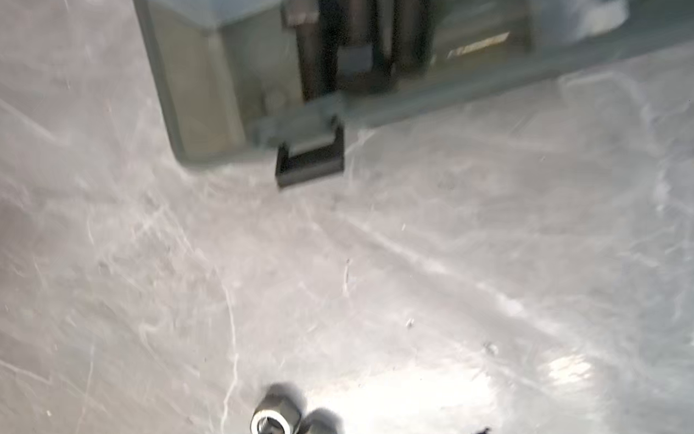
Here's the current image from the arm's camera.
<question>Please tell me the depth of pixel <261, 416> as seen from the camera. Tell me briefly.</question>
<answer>The estimated depth of pixel <261, 416> from the camera is 19.9 cm.</answer>
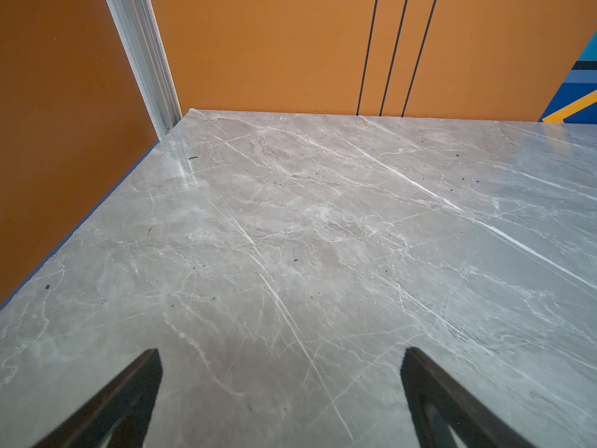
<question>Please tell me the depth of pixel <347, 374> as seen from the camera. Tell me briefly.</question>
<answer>The estimated depth of pixel <347, 374> from the camera is 16.1 cm.</answer>
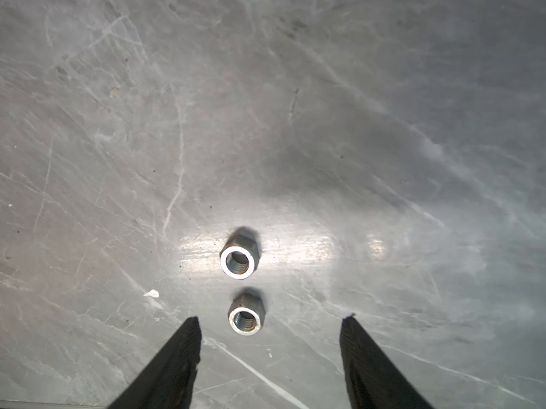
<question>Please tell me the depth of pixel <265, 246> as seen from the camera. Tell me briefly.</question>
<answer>The estimated depth of pixel <265, 246> from the camera is 16.1 cm.</answer>
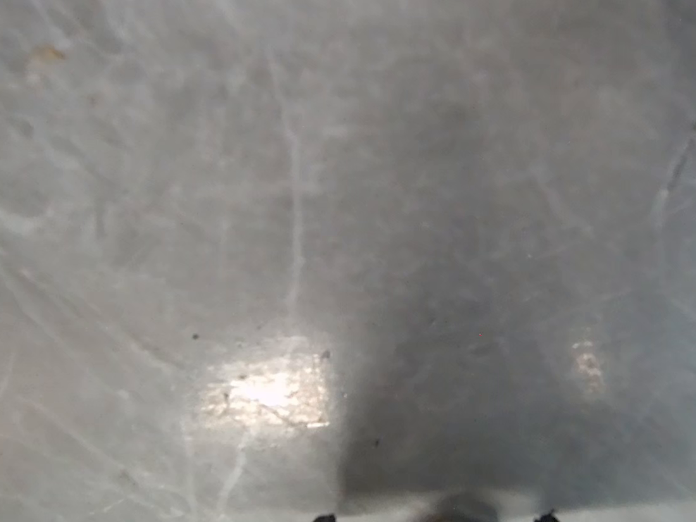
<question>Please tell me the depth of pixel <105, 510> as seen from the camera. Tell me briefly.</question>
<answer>The estimated depth of pixel <105, 510> from the camera is 11.4 cm.</answer>
